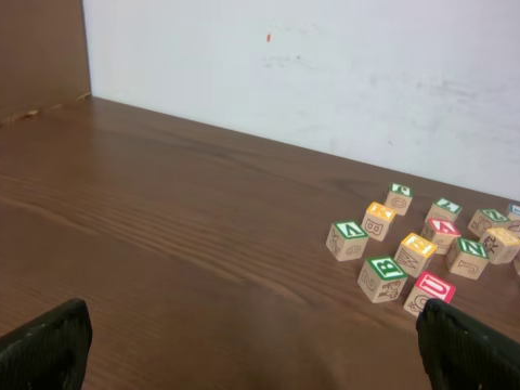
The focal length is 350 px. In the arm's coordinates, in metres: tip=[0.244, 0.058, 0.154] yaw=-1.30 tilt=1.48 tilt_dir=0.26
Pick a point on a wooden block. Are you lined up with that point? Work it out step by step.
Wooden block: at (382, 277)
Where the gripper would land if lowered vertically: below the picture
Offset right in the picture ≈ 0.141 m
Offset up in the picture ≈ 0.172 m
Picture right, in the arm's axes = (cos(yaw), sin(yaw)) = (cos(-1.30), sin(-1.30)) = (0.267, -0.964)
Picture up, in the arm's axes = (-sin(yaw), cos(yaw)) = (0.964, 0.267)
Move = offset right × picture right + offset up × picture up = 0.141 × (0.267, -0.964) + 0.172 × (0.964, 0.267) = (0.203, -0.090) m
Goal = tip + move = (0.244, 0.058) + (0.203, -0.090) = (0.447, -0.032) m
Length of the move = √(0.203² + (-0.090)²) = 0.222 m
Lined up (within 0.02 m)? 0.222 ≥ 0.02, so no
